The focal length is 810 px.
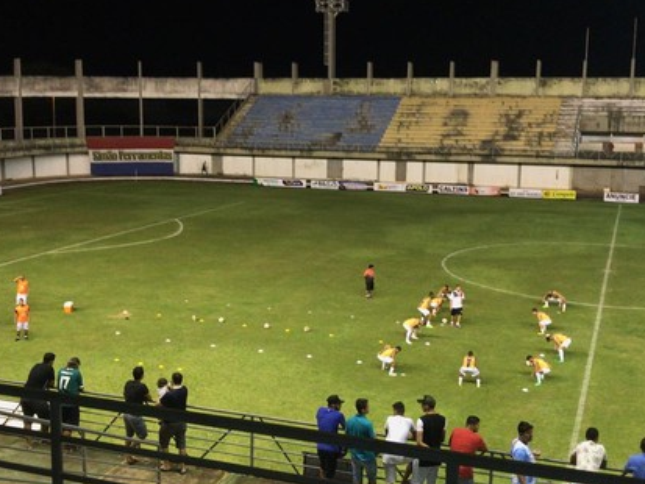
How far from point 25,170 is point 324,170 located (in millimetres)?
26494

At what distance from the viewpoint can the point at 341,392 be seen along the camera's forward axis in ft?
69.3

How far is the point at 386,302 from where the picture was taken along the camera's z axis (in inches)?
1210

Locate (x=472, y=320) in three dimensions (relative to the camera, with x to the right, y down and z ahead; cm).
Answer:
(524, 276, 2840)

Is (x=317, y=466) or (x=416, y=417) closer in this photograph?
(x=317, y=466)

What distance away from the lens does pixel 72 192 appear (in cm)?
6453

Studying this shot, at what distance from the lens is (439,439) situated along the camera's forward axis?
13493 mm

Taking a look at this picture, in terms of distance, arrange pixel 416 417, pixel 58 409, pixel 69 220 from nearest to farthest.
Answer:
pixel 58 409
pixel 416 417
pixel 69 220

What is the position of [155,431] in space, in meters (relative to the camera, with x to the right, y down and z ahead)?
(-3.53, 4.00, 17.01)

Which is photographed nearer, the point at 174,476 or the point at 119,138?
the point at 174,476

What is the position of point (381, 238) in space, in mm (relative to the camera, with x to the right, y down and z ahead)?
(3275, -218, 44741)

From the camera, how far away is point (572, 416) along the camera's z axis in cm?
1973

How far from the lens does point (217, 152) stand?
76.4m

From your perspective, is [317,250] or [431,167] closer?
[317,250]

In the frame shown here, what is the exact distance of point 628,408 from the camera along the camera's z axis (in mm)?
20231

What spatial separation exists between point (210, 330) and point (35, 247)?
18.1 metres

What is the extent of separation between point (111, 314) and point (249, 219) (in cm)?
2330

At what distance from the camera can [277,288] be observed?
3277 cm

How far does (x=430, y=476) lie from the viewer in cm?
1259

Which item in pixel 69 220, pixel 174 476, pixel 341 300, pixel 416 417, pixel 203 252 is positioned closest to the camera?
pixel 174 476

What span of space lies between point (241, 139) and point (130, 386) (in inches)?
2494

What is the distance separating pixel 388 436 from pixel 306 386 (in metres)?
7.77

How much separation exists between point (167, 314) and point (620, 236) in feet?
93.3
